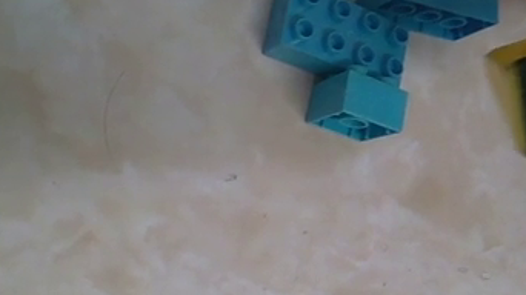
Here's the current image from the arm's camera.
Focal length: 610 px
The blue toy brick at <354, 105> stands 0.03 m high.
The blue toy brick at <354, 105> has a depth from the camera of 0.25 m.
